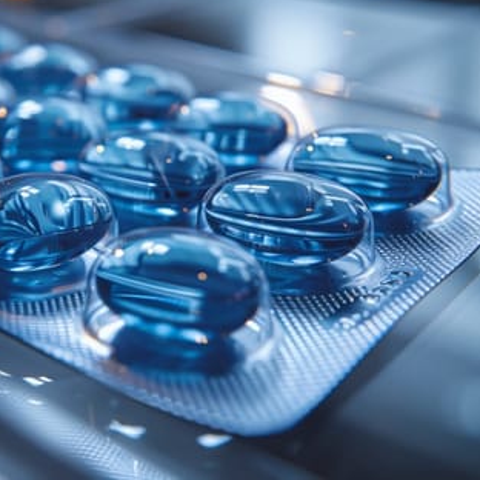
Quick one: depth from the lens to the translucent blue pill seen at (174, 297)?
approx. 4.0 in
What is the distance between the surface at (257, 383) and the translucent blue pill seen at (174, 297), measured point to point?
approx. 0.3 in
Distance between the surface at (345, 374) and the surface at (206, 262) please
approx. 0.5 in
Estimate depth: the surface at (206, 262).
approx. 4.0 in
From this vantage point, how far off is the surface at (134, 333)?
approx. 4.1 in
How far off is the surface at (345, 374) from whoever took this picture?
approx. 4.0 in
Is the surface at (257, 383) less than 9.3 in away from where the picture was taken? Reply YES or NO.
YES
